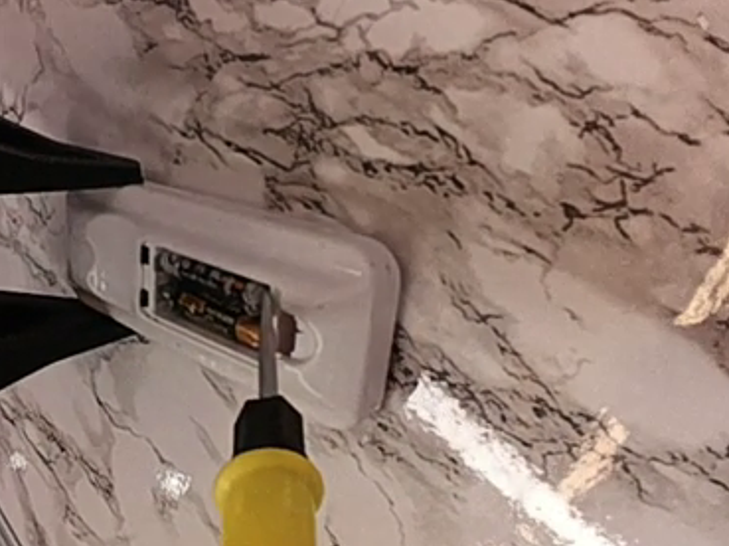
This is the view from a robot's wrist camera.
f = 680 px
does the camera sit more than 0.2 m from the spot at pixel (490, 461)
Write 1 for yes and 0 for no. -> 0
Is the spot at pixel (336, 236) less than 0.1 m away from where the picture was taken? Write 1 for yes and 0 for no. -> 0
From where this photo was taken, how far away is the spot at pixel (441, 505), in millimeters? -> Looking through the camera, the spot at pixel (441, 505) is about 169 mm away.
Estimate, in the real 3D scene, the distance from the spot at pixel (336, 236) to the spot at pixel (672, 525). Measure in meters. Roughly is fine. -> Measured point to point, the spot at pixel (336, 236) and the spot at pixel (672, 525) are 0.10 m apart.
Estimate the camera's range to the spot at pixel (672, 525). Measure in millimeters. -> The camera sees the spot at pixel (672, 525) at a depth of 133 mm.
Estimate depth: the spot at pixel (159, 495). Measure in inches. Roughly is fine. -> In this image, the depth of the spot at pixel (159, 495) is roughly 10 in.
